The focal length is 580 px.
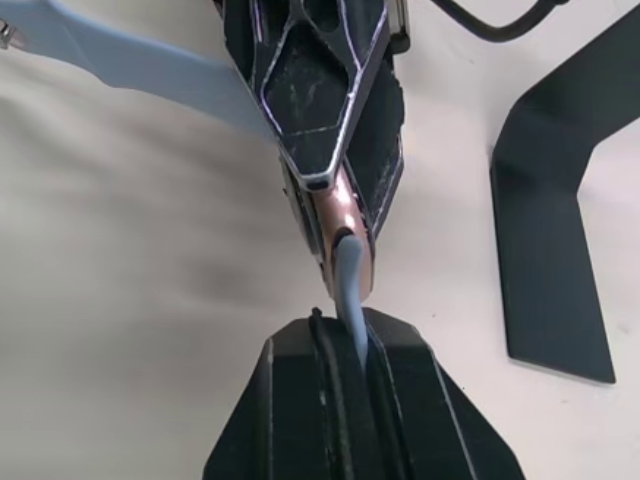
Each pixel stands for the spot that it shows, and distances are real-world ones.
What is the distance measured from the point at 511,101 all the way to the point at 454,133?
0.056 meters

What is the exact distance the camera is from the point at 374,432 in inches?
2.59

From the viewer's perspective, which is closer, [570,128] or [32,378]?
[32,378]

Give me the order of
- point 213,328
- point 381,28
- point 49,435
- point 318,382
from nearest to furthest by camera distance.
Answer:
point 318,382 → point 381,28 → point 49,435 → point 213,328

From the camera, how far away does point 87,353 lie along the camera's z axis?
13.9cm

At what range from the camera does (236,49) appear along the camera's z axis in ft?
0.307

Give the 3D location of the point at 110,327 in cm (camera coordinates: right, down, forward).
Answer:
(-5.4, 2.2, 14.4)

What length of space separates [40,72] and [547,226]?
205mm

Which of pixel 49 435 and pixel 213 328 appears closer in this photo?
pixel 49 435

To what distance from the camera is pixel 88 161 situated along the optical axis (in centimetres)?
16.3

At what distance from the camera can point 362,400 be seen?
0.069m

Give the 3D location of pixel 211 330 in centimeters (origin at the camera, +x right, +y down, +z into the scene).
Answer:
(-3.0, 2.5, 15.8)

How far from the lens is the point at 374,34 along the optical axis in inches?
3.60

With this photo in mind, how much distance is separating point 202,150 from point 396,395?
135 mm

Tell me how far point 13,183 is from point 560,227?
0.218 meters

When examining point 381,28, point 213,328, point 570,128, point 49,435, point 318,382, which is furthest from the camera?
point 570,128

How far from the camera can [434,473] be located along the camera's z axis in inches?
2.36

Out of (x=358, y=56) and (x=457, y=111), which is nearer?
(x=358, y=56)

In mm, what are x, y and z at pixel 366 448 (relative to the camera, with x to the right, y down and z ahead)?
(5, 23, 64)

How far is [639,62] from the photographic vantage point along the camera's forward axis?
0.234 meters

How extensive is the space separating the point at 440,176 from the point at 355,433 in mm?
189

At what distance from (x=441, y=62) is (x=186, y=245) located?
0.172 meters

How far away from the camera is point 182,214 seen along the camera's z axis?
171 mm
